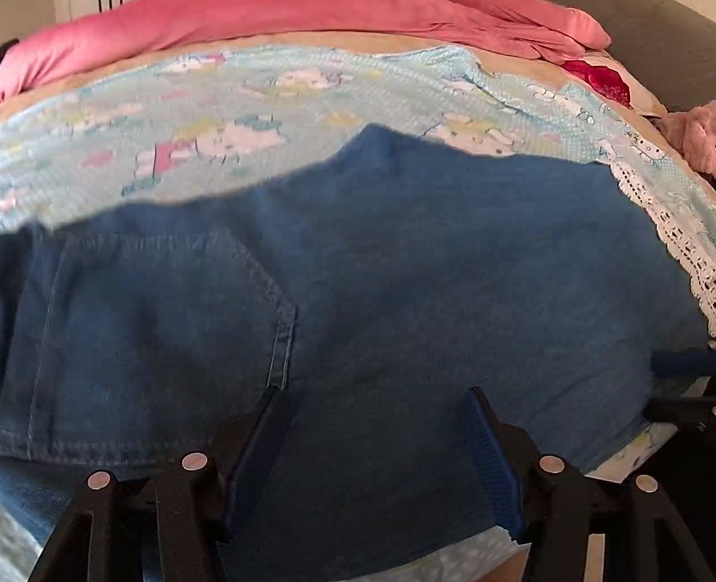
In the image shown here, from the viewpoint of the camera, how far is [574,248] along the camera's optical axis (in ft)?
0.624

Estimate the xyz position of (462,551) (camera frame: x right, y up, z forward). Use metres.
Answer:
(0.041, -0.103, 0.104)

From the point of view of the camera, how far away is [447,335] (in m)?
0.142

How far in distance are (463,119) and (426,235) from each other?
20.9 cm

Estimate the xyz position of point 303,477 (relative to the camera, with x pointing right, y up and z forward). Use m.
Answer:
(-0.018, -0.061, 0.101)

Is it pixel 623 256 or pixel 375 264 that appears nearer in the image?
pixel 375 264

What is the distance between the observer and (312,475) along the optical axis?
10.2 cm

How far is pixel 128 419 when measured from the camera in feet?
0.307

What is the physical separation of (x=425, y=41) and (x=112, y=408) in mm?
815

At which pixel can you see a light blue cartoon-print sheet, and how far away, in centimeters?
[237,115], 27.0 centimeters

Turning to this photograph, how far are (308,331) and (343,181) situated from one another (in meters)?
0.101

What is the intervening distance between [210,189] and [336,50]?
1.144 feet

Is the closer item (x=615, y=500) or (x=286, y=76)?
(x=615, y=500)

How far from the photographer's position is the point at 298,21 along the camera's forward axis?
0.540 metres

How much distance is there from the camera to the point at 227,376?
116mm

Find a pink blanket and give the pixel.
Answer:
[304,12]

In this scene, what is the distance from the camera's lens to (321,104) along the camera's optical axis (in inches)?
11.63

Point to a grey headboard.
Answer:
[711, 46]

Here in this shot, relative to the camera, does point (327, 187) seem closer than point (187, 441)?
No

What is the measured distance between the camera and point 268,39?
0.491 metres
